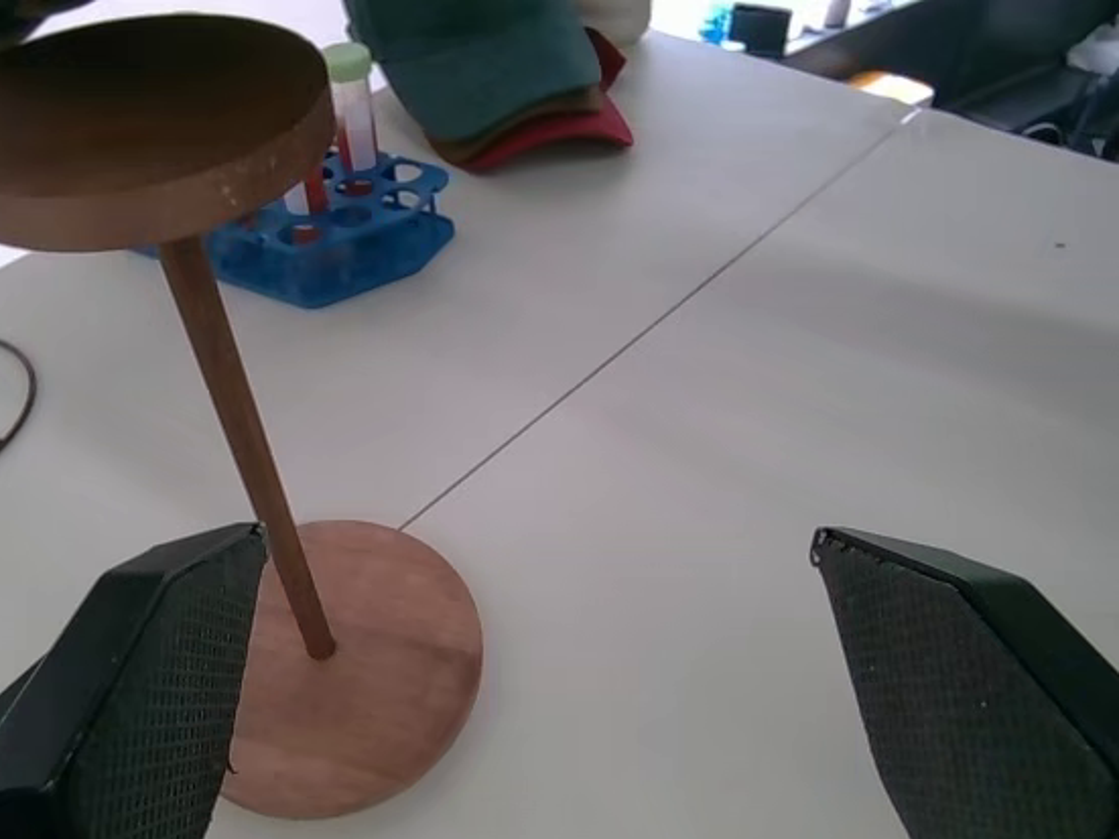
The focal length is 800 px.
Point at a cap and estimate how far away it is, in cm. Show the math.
Position in the image: (466, 61)
Opposite edges: (384, 70), (598, 70)
Size in the image = 598 - 384 = 214 px
Real size ≈ 17.2 cm
Distance from the camera = focal length × real size / size in the image = 800 × 17.2 / 214 = 64.3 cm
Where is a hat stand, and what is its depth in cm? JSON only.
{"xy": [96, 181], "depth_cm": 14.6}
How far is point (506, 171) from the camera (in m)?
0.64
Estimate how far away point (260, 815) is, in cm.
31.4
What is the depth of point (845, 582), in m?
0.09
